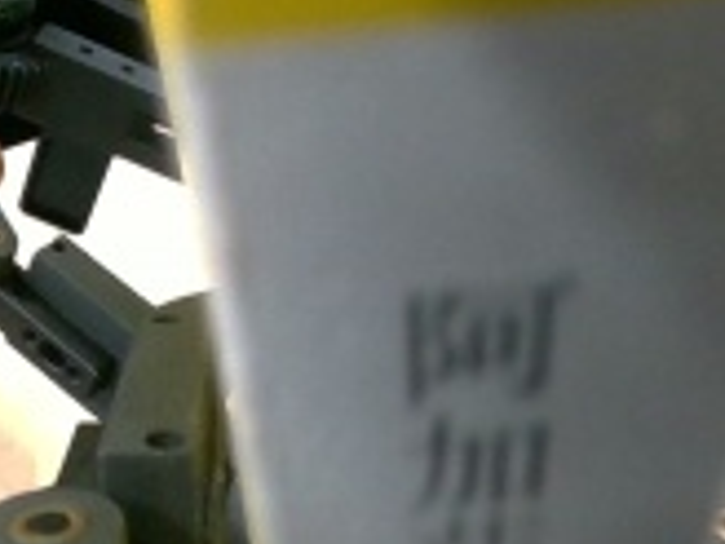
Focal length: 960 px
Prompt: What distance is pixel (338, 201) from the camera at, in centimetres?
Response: 4.4cm

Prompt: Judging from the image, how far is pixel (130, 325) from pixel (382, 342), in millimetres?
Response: 117mm

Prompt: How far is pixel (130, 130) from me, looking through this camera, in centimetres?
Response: 21.6cm

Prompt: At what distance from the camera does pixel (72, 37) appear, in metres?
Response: 0.214m

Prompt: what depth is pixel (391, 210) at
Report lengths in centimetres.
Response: 4.4cm

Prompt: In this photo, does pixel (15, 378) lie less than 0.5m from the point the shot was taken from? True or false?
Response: true

